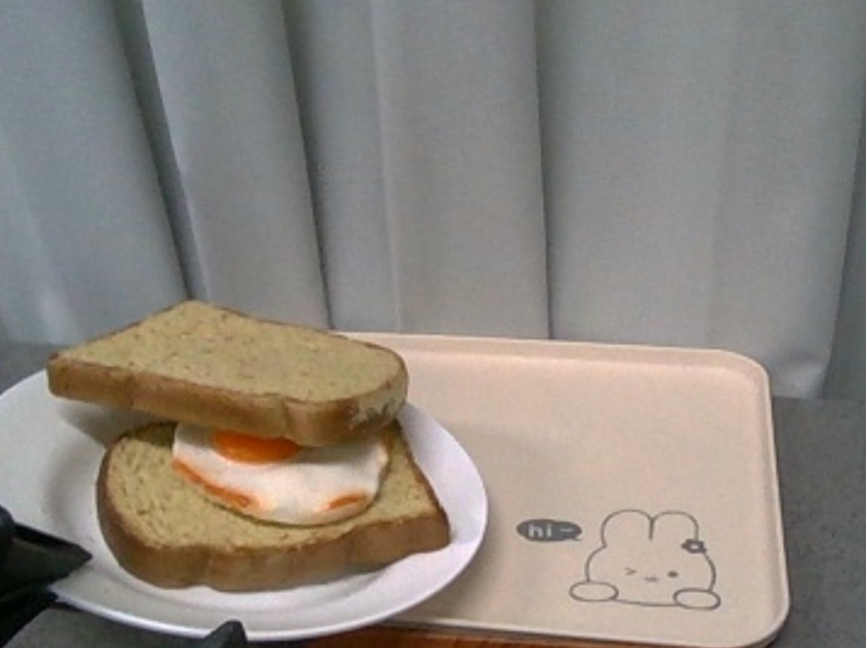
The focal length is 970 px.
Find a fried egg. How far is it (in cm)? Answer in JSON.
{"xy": [272, 479], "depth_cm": 41.7}
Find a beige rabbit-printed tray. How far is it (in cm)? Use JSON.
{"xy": [629, 459], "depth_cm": 53.2}
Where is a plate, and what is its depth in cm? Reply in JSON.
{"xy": [35, 442], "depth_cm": 44.6}
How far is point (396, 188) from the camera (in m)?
0.57
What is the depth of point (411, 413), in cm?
52.1
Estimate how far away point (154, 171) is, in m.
0.60
